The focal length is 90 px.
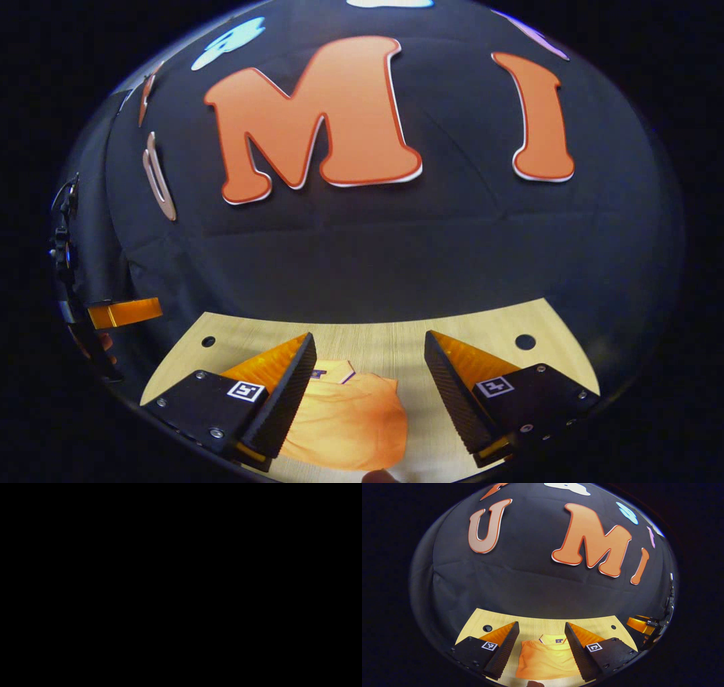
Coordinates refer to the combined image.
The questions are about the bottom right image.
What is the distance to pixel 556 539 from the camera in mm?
283

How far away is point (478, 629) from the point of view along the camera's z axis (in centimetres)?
34.5

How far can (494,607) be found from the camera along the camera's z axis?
18.55 inches

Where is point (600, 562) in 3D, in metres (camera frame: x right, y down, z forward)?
(0.252, -0.122, 0.320)

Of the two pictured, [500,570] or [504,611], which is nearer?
[500,570]

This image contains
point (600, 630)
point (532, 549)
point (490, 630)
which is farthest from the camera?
point (600, 630)

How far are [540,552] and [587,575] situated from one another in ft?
0.771

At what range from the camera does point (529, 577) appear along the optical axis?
369 mm

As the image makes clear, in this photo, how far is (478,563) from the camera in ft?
1.037

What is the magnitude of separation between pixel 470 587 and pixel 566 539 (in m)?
0.535

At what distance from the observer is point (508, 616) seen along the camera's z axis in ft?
1.643

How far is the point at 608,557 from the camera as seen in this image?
0.984 feet

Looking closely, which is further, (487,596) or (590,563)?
(487,596)

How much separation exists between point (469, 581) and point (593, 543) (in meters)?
0.617

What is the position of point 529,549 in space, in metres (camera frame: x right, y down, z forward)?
(-0.047, -0.159, 0.302)

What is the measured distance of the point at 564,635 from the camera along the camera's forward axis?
41.8 centimetres

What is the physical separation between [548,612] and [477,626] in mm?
431
